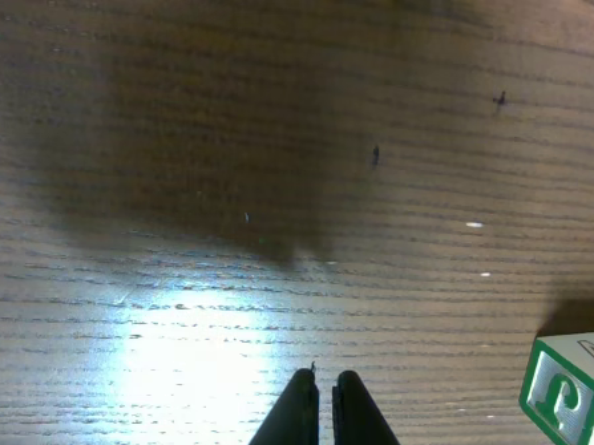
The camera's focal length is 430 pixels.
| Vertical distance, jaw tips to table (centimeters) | 3 |
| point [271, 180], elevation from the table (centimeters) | 0 |
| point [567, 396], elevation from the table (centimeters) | 2 |
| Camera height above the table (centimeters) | 11 |
